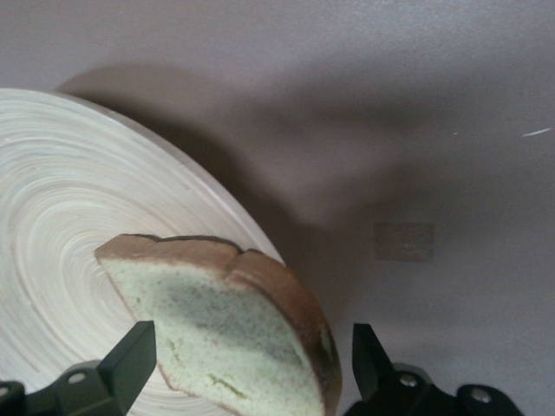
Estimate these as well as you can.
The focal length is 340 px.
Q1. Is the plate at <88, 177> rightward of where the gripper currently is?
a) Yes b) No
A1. b

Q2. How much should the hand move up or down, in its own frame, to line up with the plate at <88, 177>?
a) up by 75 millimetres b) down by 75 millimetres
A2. a

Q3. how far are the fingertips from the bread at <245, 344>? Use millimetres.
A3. 9 millimetres

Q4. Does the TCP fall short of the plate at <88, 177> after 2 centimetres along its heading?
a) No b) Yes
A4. b

